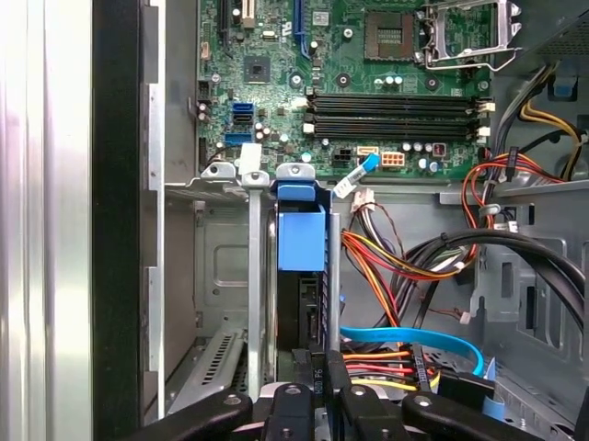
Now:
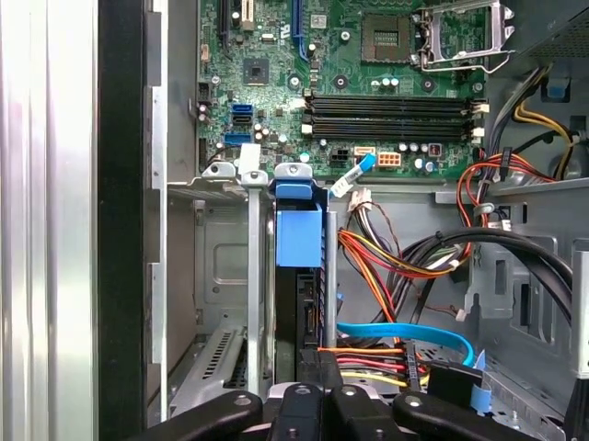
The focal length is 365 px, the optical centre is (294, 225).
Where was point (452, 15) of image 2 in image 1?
[457, 11]
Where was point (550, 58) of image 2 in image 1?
[558, 56]
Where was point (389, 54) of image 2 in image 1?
[393, 52]
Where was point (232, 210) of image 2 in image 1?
[233, 211]
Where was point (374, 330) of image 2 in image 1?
[377, 334]
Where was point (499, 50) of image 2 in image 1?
[505, 48]
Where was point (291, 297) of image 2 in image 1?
[293, 301]
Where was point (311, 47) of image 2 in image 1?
[313, 44]
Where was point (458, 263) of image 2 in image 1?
[463, 265]
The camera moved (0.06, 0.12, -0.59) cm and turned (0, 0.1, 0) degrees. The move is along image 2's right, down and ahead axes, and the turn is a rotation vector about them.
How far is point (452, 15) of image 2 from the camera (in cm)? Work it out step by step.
In image 1: (457, 11)
Lens distortion: small
Corrected for the turn = (457, 11) rotated by (0, -0.1, 0) degrees = (456, 11)
Disparity in x = 456 − 452 = 4 px, too small to triangulate
Depth by eye ≈ 31.2 cm
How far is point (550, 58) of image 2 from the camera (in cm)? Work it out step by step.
In image 1: (558, 56)
Lens distortion: small
Corrected for the turn = (558, 56) rotated by (0, -0.1, 0) degrees = (557, 56)
Disparity in x = 557 − 550 = 7 px, too small to triangulate
Depth by eye ≈ 28.4 cm
